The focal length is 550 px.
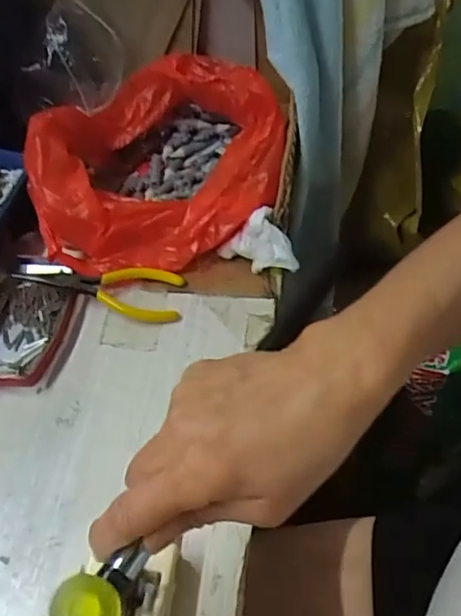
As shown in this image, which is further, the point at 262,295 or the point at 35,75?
the point at 35,75

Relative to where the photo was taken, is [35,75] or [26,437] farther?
[35,75]

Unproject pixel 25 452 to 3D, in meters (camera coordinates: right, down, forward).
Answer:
(-0.134, 0.094, 0.356)

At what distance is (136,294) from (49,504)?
178mm

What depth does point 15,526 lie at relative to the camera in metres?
0.32

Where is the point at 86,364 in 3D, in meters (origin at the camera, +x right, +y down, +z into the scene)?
(-0.106, 0.042, 0.404)

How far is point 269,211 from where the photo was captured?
1.468 ft

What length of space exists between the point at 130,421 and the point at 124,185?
26.3 cm

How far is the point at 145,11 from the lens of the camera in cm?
63.5

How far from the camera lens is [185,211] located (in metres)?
0.44

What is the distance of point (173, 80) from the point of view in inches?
19.77

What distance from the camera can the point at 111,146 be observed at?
53.9 cm

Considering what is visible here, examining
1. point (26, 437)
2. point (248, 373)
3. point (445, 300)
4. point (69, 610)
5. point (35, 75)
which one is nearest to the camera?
point (69, 610)

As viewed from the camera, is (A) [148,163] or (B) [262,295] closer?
(B) [262,295]

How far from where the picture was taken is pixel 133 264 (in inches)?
17.86

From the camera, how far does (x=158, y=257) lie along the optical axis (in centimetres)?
45.1

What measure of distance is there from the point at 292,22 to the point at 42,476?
14.30 inches

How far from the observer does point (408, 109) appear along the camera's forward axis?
1.911 ft

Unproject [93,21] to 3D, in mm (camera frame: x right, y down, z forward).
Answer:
(-137, -284, 558)

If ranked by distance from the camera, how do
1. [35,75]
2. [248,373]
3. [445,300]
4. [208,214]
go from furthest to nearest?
[35,75], [208,214], [445,300], [248,373]

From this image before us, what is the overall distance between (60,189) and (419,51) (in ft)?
1.18

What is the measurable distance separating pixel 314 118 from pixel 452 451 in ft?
1.77

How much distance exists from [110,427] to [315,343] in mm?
181
